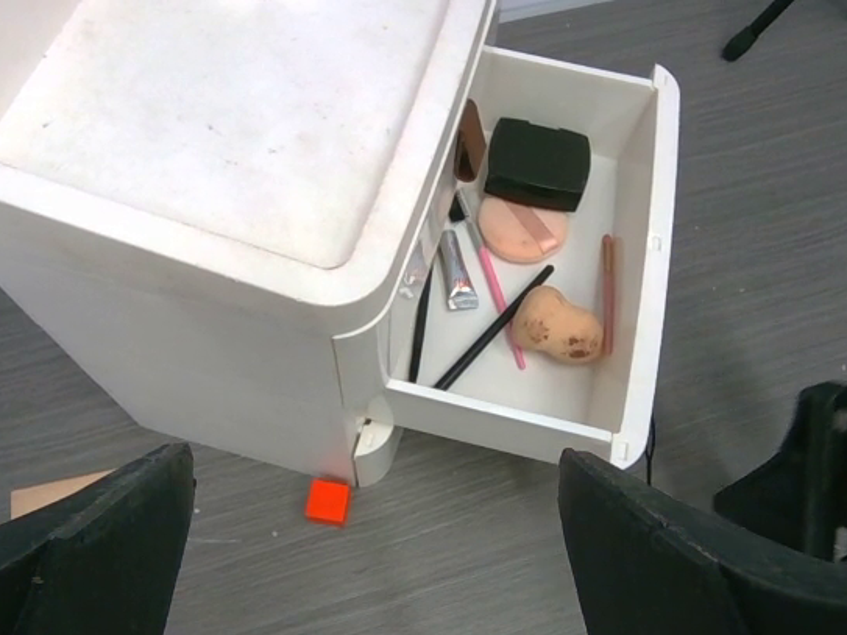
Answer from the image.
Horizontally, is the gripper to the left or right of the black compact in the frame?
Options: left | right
left
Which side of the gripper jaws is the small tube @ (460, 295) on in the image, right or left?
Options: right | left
right
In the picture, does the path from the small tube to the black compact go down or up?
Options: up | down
up
